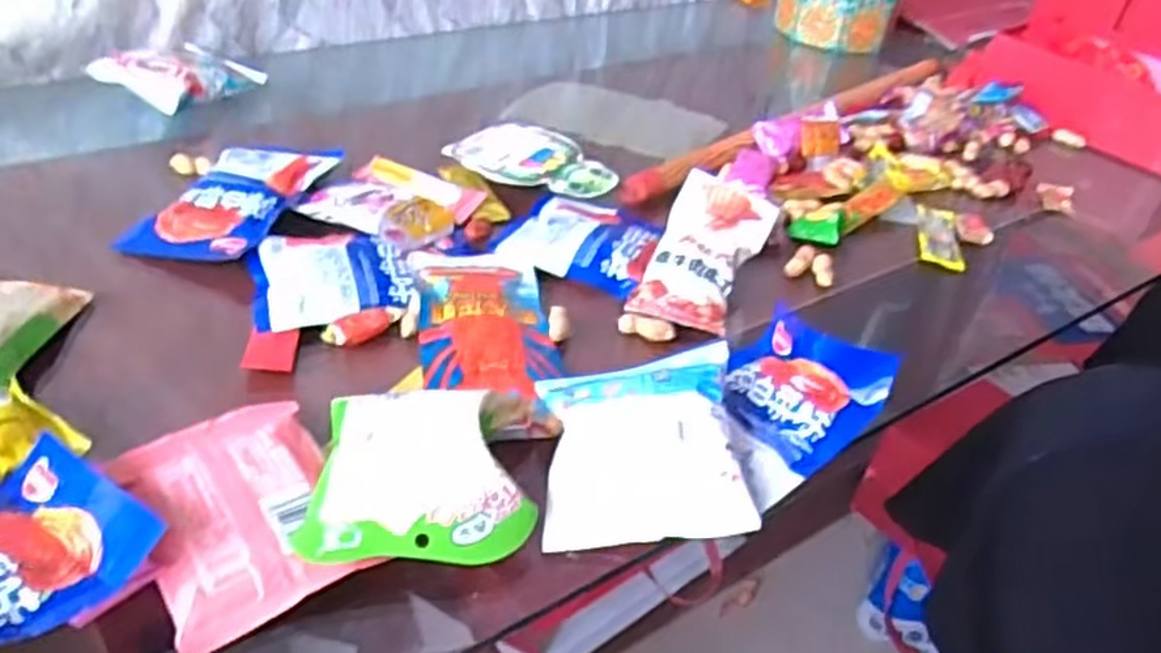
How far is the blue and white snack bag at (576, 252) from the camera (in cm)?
72.3
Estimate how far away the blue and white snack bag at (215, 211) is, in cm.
71.4
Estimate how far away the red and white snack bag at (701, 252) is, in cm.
68.0
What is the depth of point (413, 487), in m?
0.458
